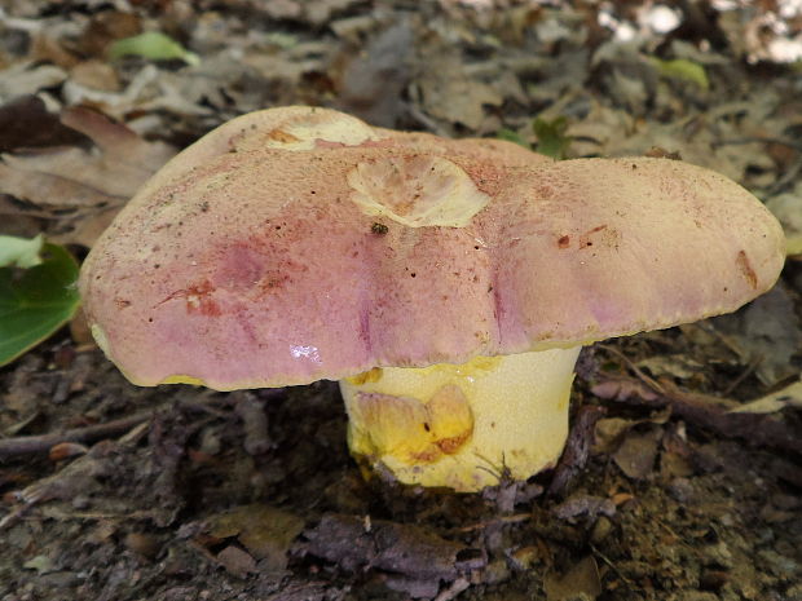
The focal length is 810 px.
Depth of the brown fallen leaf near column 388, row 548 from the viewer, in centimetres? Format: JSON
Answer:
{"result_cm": 15.9}
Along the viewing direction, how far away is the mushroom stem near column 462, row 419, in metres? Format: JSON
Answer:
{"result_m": 0.163}
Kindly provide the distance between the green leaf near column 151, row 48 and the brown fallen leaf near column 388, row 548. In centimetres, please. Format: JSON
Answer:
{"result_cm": 24.0}
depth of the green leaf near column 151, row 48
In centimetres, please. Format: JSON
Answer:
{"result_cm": 32.1}
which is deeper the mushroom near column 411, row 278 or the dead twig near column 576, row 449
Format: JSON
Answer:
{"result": "dead twig"}
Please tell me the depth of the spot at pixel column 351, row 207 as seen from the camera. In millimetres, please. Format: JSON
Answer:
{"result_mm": 137}
